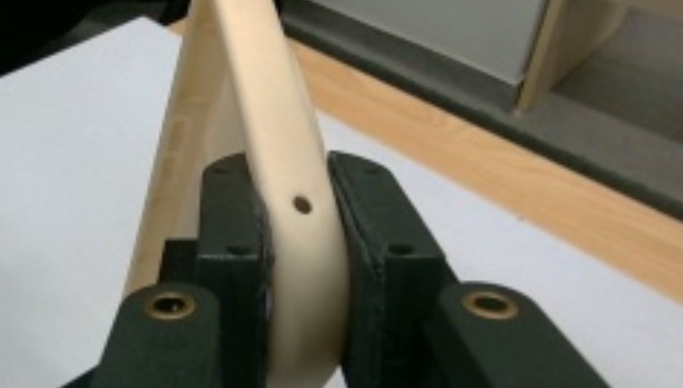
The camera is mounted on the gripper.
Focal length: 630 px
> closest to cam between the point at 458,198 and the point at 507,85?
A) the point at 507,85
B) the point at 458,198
B) the point at 458,198
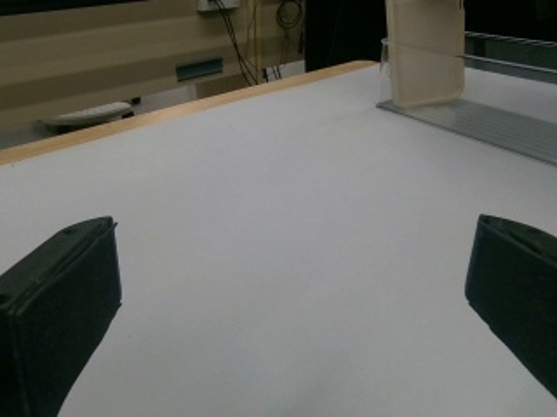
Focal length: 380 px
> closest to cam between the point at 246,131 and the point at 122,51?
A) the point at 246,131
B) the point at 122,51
A) the point at 246,131
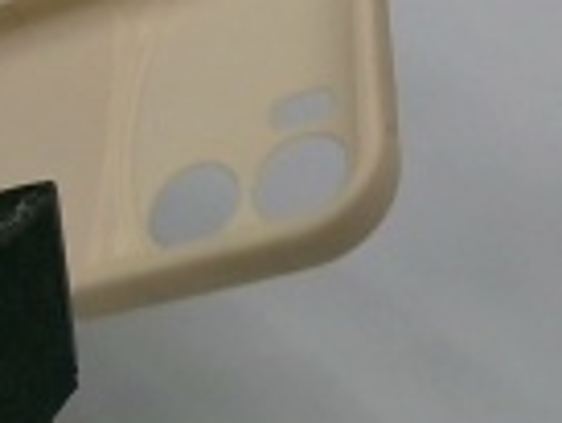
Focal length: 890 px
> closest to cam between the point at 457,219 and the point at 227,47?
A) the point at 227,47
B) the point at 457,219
A) the point at 227,47
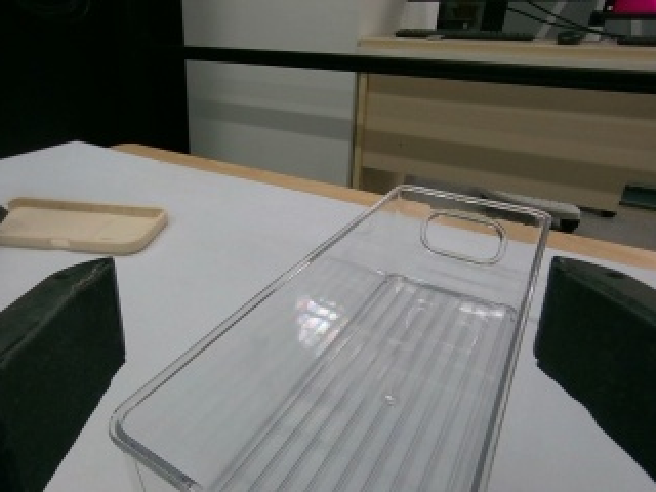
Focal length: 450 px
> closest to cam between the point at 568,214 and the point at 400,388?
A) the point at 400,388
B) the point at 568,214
A) the point at 400,388
